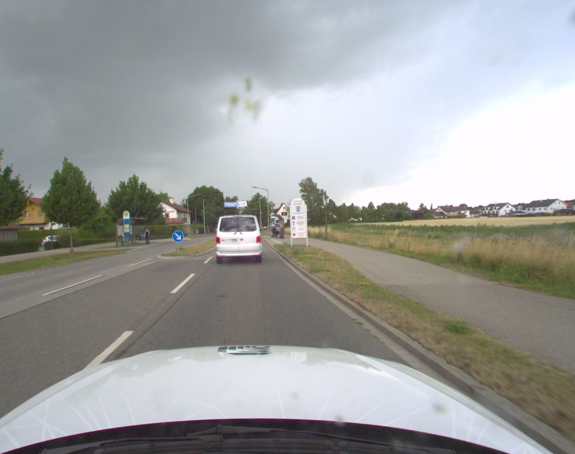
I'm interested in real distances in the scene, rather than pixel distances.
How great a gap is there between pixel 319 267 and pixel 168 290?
15.2ft

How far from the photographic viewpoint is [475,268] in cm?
1033

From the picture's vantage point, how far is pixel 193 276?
9410 millimetres

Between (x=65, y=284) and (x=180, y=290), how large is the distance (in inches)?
154

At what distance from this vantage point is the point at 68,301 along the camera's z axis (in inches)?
246

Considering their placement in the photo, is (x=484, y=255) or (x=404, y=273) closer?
(x=404, y=273)

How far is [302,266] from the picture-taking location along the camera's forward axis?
10009 millimetres

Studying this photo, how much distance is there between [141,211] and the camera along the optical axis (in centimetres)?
3053

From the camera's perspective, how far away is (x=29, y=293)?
7131 mm

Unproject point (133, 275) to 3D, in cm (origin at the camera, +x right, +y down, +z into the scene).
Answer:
(-502, 155, 972)

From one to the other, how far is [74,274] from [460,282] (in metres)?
11.9

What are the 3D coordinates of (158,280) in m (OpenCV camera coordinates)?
(-3.75, 1.52, 8.78)

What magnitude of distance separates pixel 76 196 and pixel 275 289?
1924cm

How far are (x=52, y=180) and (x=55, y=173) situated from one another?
607mm

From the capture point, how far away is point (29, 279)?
9637 millimetres

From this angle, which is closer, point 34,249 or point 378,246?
point 378,246

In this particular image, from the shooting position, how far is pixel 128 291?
7.25 meters

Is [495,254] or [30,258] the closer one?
[495,254]

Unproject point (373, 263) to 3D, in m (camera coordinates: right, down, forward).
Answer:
(2.82, 1.25, 11.57)

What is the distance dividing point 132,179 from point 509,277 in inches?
1241

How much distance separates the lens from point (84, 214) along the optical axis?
20727 millimetres

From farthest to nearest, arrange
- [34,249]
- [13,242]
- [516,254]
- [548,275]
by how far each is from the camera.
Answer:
[34,249], [13,242], [516,254], [548,275]

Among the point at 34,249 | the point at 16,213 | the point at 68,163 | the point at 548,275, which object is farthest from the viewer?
the point at 34,249
